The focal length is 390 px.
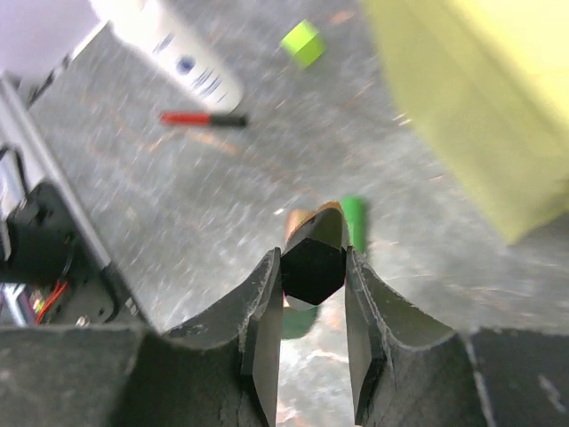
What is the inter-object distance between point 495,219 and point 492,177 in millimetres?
61

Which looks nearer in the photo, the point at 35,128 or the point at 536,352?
the point at 536,352

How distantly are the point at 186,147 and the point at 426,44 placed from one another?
0.947 feet

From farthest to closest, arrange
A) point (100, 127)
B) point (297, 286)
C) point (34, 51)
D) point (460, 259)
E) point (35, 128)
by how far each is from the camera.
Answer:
point (34, 51)
point (35, 128)
point (100, 127)
point (460, 259)
point (297, 286)

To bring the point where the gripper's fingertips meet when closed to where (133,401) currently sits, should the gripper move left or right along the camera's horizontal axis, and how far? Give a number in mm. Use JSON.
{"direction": "left", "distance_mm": 25}

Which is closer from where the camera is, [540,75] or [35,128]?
[540,75]

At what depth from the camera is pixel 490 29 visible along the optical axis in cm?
11.6

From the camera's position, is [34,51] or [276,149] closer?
[276,149]

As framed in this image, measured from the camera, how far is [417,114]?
27.0 centimetres

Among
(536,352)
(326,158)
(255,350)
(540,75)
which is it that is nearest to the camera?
(536,352)

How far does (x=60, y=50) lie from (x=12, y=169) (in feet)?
0.654

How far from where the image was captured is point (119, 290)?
0.394 meters

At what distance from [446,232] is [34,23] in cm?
59.4

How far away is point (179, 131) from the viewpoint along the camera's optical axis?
1.366 feet

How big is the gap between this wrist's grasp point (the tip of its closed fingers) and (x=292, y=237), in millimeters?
12

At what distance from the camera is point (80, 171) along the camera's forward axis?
46.2 centimetres

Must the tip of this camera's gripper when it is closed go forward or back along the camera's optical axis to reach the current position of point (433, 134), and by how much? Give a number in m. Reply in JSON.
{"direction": "forward", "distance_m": 0.115}

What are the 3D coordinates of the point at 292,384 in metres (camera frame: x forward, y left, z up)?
(0.301, -0.007, -0.134)

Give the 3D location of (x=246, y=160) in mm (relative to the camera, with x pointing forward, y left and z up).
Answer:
(372, 35, 50)

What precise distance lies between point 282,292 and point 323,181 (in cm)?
20.7

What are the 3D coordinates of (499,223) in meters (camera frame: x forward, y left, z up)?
(0.251, -0.148, -0.007)

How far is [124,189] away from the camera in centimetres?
42.7

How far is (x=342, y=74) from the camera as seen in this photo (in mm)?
353

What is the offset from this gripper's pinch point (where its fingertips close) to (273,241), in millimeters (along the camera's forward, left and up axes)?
(190, 21, -7)

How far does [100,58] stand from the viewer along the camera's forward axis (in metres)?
0.500

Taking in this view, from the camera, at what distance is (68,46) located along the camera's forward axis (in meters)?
0.590

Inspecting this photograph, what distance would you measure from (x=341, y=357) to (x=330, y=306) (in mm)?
39
